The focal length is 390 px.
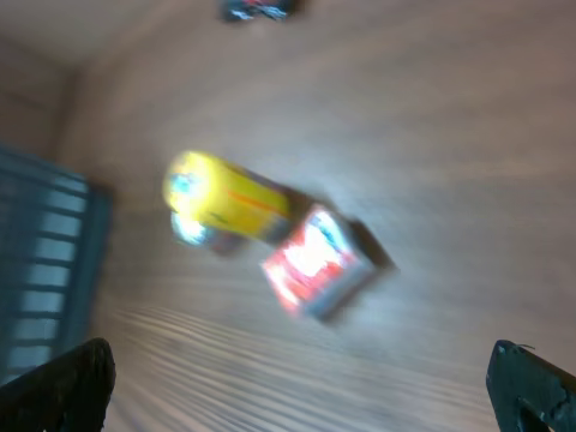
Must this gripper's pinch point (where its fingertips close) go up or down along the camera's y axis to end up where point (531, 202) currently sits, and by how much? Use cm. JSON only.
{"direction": "up", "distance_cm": 4.3}

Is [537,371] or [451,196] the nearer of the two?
[537,371]

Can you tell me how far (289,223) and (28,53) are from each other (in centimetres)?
88.5

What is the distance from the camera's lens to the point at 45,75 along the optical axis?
917mm

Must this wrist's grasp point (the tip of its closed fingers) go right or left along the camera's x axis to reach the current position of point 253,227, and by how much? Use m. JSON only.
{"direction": "left", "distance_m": 0.032}

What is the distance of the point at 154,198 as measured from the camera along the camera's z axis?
533mm

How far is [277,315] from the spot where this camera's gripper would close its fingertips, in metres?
0.252

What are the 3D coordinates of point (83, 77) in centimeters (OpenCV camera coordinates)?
(-45.6, -30.9, 87.7)

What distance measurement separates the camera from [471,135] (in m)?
0.264

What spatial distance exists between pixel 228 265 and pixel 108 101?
1.669 feet

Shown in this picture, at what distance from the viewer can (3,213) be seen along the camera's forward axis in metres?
0.500

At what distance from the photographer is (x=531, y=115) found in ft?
0.789

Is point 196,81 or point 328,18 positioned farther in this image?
point 196,81

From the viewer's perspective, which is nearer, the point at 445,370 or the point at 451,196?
the point at 445,370

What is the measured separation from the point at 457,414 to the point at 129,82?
0.701 m

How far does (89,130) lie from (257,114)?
1.617ft

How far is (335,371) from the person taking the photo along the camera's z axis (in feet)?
0.957

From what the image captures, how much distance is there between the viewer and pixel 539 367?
75mm

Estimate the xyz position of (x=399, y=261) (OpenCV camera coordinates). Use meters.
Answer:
(0.080, 0.032, 0.278)

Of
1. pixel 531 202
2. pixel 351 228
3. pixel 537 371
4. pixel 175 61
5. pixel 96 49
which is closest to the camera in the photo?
pixel 537 371

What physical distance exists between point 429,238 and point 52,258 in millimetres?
508

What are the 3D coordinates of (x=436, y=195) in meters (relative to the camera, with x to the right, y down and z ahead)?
(0.105, -0.015, 0.271)

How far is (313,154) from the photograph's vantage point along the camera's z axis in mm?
357

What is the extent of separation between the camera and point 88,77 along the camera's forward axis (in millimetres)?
851

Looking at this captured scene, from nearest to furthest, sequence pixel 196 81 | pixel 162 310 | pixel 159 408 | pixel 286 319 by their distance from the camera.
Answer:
pixel 286 319
pixel 159 408
pixel 162 310
pixel 196 81

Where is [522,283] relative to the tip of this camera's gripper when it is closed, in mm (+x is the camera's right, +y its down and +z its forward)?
(135, 5, 128)

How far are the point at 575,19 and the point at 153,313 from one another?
48.0 cm
